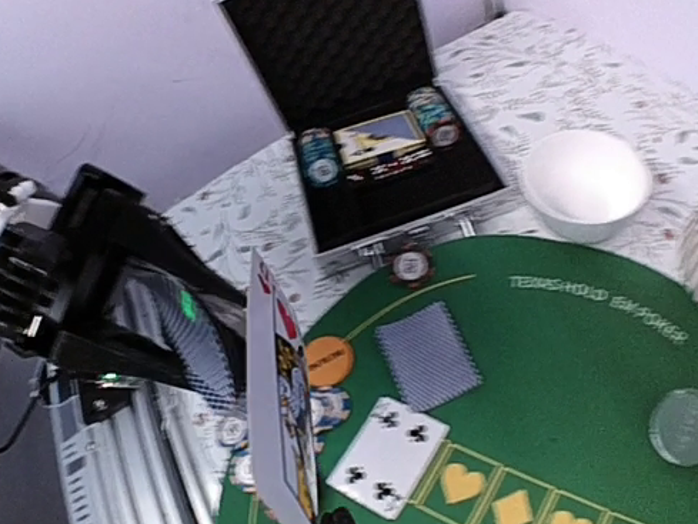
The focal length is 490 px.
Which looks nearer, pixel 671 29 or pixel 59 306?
pixel 59 306

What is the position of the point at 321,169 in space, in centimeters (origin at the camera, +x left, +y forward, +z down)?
(3.0, 53.9, -10.4)

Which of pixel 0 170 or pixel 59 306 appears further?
pixel 0 170

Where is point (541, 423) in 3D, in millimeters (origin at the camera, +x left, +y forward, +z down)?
(-149, 339, 122)

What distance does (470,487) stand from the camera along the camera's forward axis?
0.33 metres

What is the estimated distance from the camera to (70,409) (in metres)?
0.47

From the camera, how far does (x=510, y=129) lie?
536 mm

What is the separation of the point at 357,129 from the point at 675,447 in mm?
464

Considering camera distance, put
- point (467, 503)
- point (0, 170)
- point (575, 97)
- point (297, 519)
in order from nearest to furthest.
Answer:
1. point (297, 519)
2. point (0, 170)
3. point (467, 503)
4. point (575, 97)

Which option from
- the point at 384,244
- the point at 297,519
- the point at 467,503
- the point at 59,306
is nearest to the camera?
the point at 297,519

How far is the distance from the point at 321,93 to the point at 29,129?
384mm

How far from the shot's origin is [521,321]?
39.3cm

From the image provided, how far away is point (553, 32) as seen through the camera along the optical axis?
0.63m

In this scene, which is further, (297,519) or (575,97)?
(575,97)

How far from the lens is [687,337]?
33.6 cm

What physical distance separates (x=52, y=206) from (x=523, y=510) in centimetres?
35.1

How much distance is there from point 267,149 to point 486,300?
0.37 meters

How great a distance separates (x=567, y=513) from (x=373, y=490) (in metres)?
0.15

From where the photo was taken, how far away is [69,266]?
0.20 m

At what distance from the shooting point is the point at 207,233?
1.896 ft

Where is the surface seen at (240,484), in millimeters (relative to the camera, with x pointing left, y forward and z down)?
(89, 373, 188)

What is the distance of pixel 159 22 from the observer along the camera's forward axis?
1.730 ft

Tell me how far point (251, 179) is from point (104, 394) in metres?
0.32
